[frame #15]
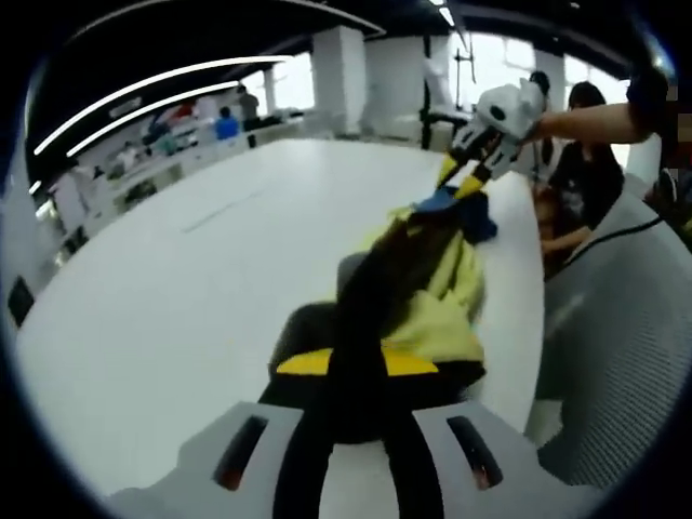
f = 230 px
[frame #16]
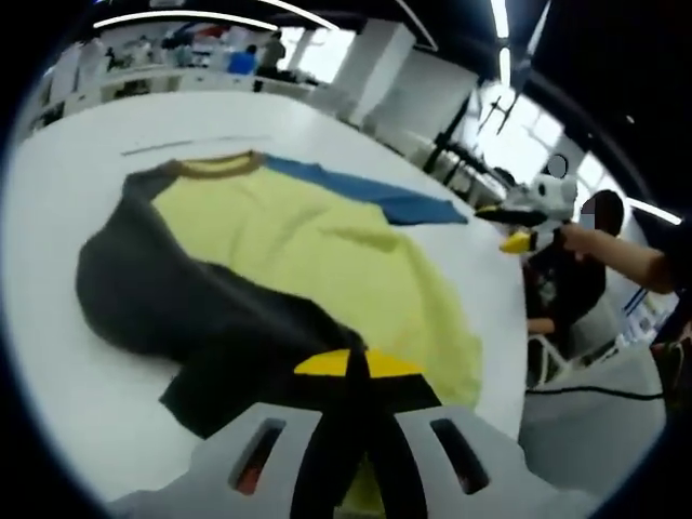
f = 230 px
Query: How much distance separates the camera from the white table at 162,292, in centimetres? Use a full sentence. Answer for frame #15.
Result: The white table at 162,292 is at a depth of 24 centimetres.
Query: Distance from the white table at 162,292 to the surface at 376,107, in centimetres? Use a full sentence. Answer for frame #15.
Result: Going straight from the surface at 376,107 to the white table at 162,292 covers 511 centimetres.
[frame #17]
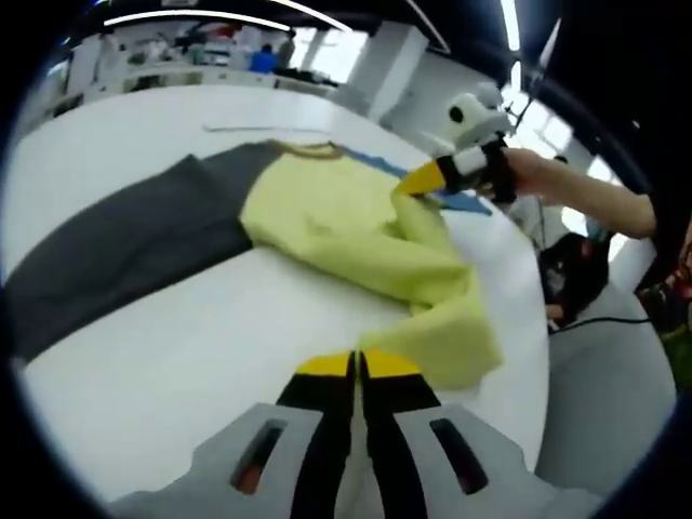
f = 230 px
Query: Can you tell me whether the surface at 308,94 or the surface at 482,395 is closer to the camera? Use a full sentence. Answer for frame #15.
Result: Comparing how far the surface at 308,94 and the surface at 482,395 are from the camera, the nearer is the surface at 482,395.
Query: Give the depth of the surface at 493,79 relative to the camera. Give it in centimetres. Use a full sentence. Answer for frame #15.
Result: The distance from the camera to the surface at 493,79 comes out to 263 centimetres.
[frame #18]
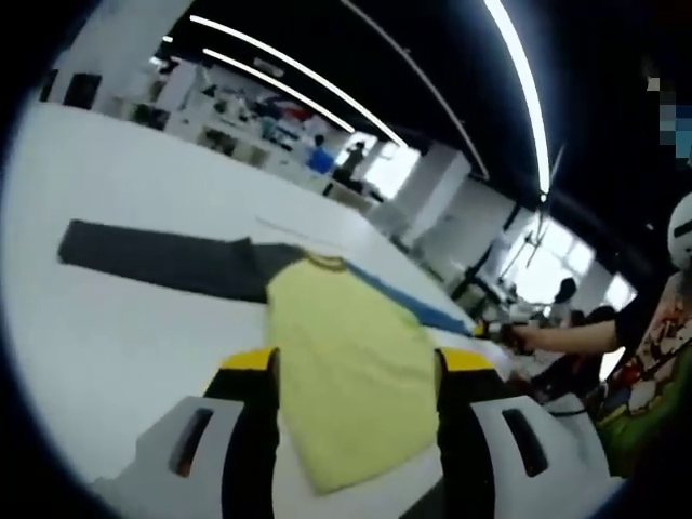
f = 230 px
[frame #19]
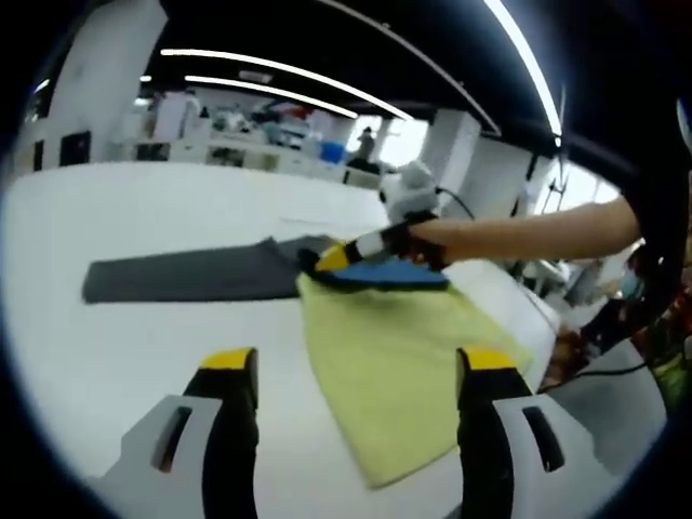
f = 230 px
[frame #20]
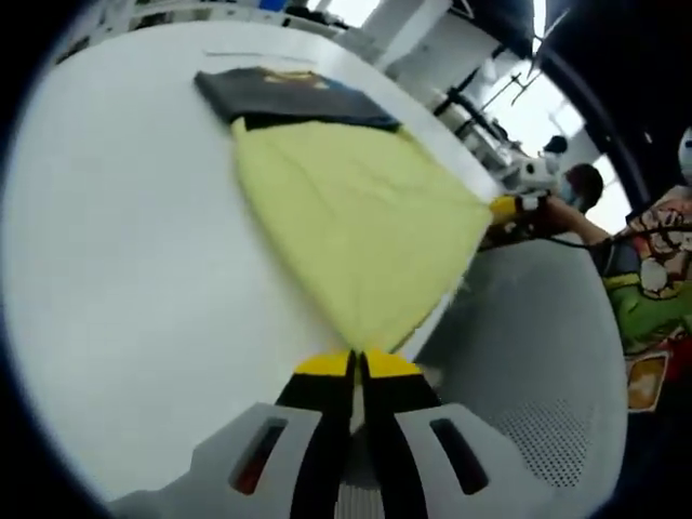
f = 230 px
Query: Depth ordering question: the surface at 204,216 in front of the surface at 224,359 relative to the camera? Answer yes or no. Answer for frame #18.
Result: no
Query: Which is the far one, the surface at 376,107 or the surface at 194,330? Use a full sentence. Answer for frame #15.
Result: Of the surface at 376,107 and the surface at 194,330, the one sitting further away is the surface at 376,107.
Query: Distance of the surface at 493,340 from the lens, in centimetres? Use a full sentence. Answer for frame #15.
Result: Measured from the camera, the surface at 493,340 is 17 centimetres away.
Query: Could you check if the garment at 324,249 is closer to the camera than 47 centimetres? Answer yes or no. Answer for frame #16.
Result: yes
